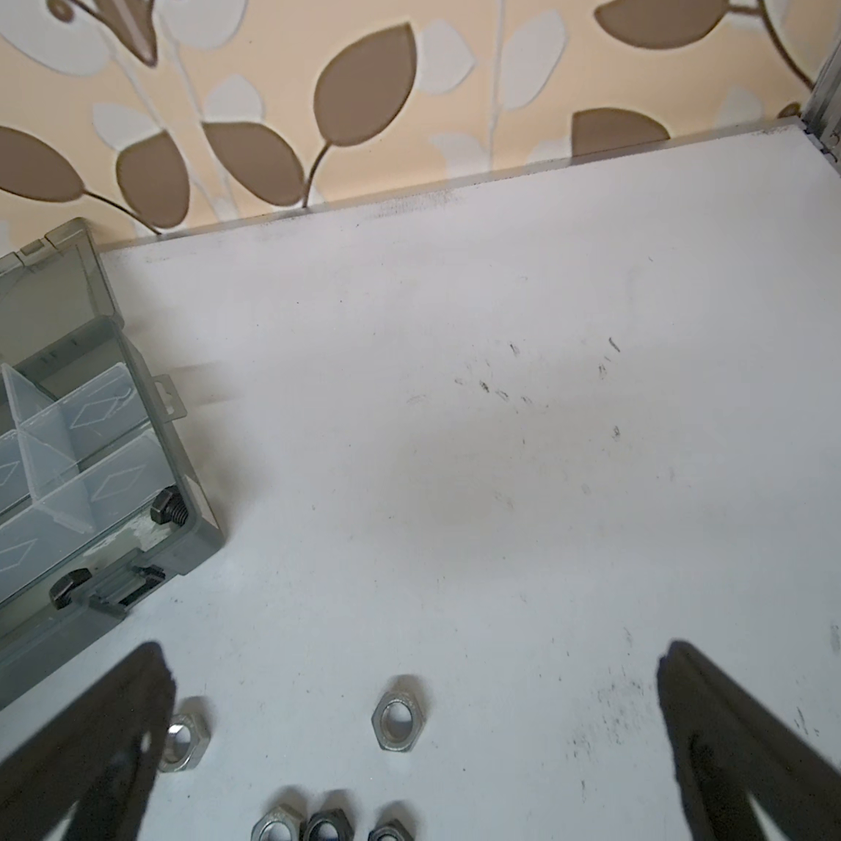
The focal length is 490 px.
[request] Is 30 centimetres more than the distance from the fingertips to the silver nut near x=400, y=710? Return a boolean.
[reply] true
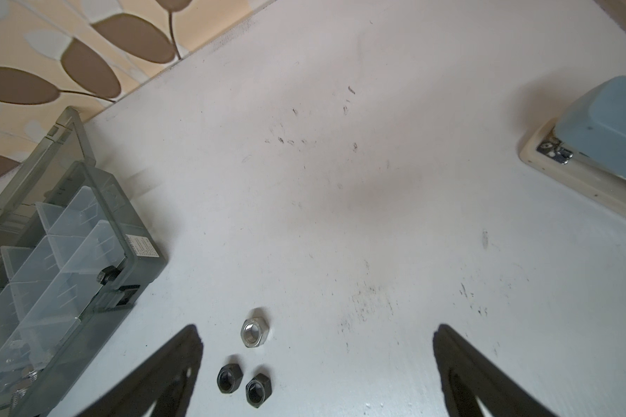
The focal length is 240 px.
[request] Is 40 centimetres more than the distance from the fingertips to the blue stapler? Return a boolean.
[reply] true
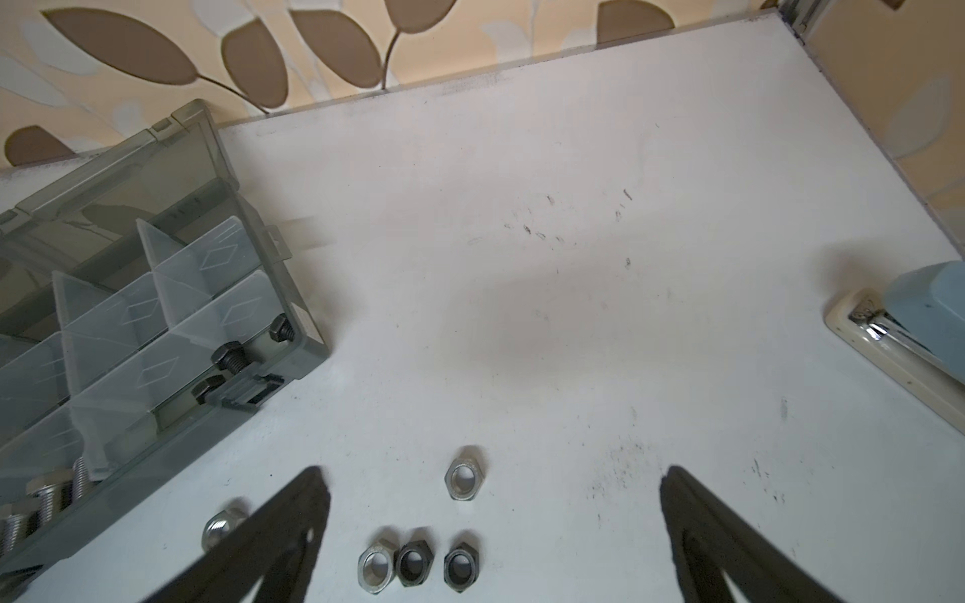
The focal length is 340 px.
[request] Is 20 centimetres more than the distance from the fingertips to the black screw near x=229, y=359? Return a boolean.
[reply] false
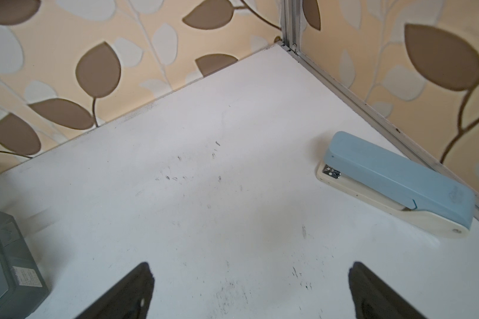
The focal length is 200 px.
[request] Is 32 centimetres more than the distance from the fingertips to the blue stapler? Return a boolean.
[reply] true
